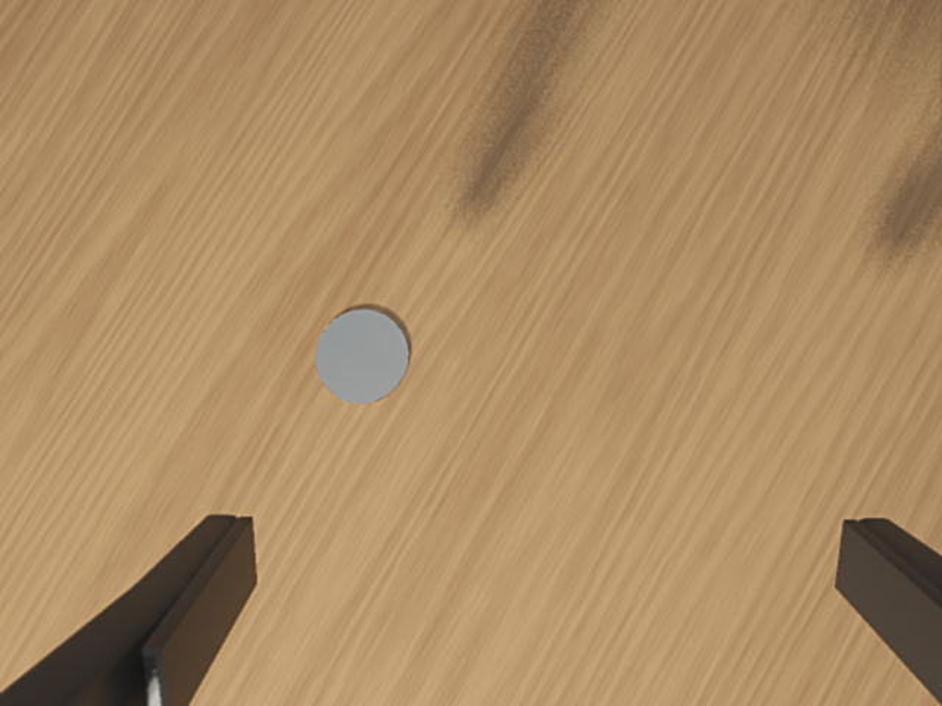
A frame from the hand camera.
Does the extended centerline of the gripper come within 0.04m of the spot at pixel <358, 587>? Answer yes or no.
No.
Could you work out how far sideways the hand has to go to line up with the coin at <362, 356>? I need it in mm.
39 left
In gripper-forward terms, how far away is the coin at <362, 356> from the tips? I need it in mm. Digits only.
81
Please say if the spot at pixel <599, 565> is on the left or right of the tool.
right
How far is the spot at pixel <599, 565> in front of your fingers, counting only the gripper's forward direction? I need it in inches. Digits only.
2.3
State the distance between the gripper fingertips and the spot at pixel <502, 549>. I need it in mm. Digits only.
71
